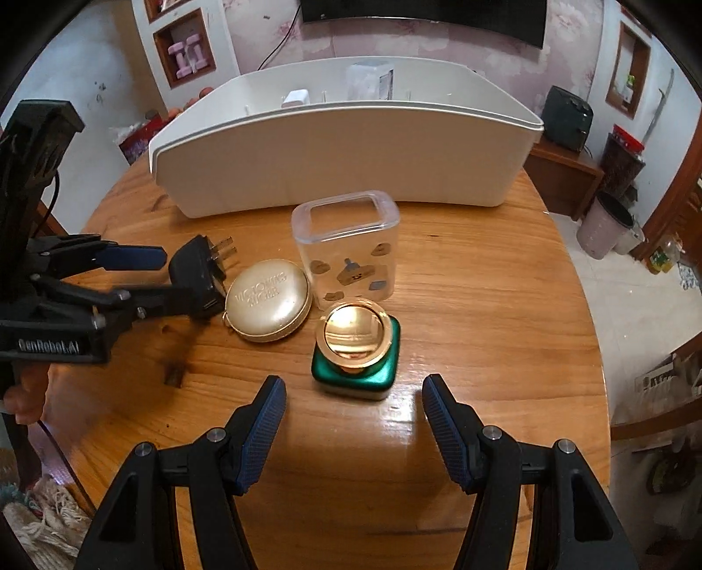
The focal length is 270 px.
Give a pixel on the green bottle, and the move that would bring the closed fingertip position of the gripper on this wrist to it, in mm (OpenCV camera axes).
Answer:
(356, 351), offset (-1, -21, -29)

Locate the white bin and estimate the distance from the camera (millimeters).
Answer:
[347, 162], 161 millimeters

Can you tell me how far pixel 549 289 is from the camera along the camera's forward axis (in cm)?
15.4

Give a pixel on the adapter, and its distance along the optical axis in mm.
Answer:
[198,281], 146 mm

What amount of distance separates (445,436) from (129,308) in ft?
0.471

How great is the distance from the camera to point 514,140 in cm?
12.7

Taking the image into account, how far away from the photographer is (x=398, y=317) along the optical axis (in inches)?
5.97

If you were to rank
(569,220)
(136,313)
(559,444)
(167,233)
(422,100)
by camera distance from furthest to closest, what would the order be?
1. (569,220)
2. (422,100)
3. (167,233)
4. (136,313)
5. (559,444)

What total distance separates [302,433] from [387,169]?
17.0 centimetres

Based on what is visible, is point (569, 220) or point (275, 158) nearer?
point (275, 158)

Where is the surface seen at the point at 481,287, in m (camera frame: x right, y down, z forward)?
(0.080, -0.014, 0.158)

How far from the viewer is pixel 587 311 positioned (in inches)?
5.62

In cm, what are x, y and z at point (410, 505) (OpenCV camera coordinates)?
(2.7, 9.4, 10.3)

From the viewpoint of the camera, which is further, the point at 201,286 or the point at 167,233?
the point at 167,233

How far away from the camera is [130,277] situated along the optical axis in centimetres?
18.7

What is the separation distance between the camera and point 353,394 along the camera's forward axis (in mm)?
124

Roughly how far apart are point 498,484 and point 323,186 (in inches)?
7.68

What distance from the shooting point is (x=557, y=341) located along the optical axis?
13.6cm

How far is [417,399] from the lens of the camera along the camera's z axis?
12.9 cm

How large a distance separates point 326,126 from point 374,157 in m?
0.038
